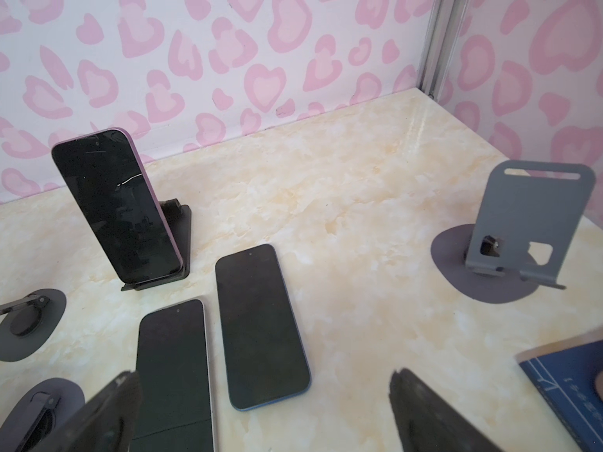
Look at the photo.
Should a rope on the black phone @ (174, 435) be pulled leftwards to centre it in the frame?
no
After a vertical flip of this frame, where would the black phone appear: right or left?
left
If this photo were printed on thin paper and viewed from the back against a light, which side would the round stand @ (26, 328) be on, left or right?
right
